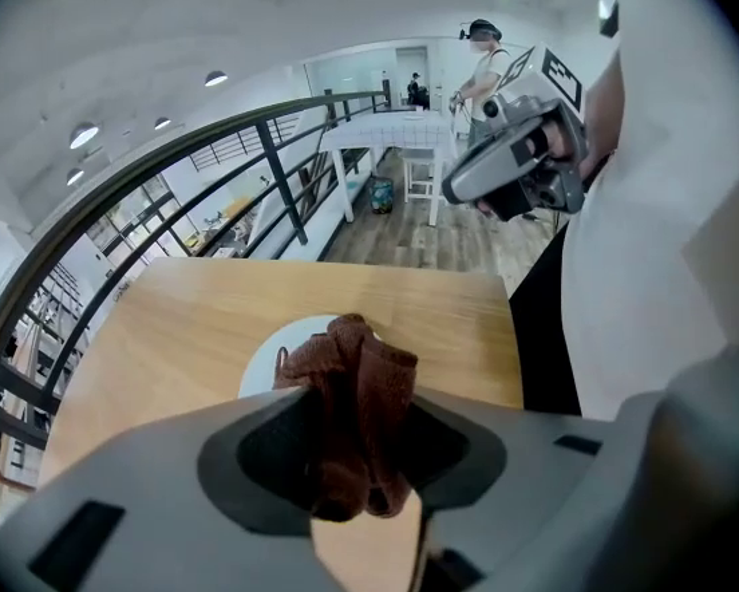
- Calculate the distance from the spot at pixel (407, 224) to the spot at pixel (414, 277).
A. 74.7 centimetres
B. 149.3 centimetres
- B
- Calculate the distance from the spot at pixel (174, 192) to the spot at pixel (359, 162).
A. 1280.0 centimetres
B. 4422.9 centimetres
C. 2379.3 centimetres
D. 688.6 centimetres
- D
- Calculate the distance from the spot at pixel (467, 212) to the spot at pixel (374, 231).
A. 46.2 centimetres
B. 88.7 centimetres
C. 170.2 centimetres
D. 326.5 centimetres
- B
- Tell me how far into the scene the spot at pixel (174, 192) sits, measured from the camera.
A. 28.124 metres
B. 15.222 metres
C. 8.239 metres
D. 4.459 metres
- D
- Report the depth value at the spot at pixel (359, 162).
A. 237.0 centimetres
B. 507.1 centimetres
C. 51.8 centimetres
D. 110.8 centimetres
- A
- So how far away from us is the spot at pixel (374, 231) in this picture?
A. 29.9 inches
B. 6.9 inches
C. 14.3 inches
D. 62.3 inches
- D
